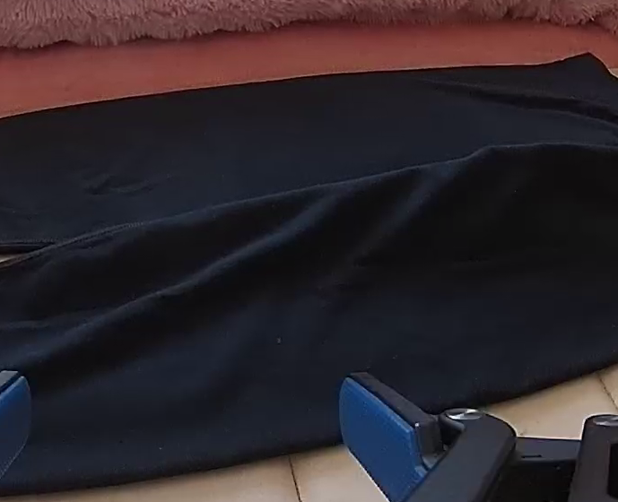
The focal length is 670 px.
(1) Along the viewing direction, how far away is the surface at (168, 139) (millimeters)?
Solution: Maybe 516 millimeters.
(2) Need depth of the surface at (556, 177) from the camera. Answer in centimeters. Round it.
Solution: About 48 centimeters.
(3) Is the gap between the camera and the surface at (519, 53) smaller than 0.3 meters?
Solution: No.
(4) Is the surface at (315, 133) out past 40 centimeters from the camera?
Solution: Yes.
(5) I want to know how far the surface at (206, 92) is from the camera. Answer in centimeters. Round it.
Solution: I'd estimate 57 centimeters.
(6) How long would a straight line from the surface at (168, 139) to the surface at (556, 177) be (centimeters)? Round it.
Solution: It comes to 30 centimeters.
